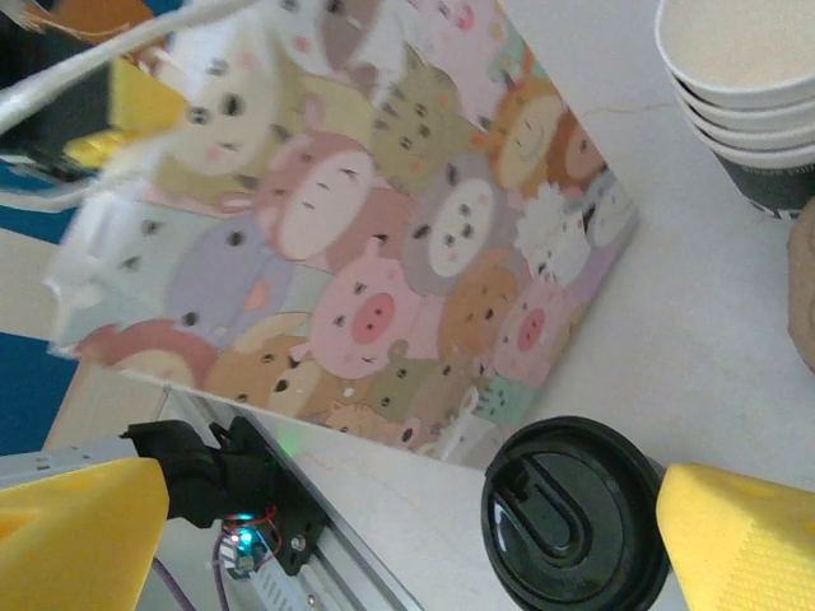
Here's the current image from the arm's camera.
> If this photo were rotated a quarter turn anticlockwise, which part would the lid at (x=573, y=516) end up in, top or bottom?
top
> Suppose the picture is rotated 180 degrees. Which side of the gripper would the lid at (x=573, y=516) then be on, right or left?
left
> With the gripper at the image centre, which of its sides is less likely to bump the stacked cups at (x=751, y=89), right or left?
left
